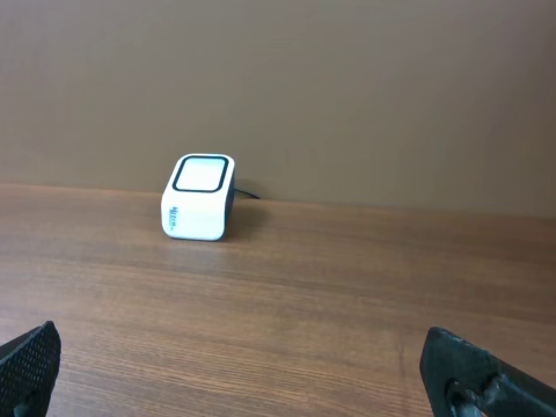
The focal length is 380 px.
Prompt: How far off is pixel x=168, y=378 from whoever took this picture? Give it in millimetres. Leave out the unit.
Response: 306

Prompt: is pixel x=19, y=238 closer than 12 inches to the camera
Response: No

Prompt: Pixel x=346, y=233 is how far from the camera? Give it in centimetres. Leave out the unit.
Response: 54

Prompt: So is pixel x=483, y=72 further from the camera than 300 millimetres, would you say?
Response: Yes

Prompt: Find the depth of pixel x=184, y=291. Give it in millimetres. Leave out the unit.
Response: 412

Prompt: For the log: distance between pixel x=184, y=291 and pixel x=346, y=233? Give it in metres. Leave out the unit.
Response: 0.25

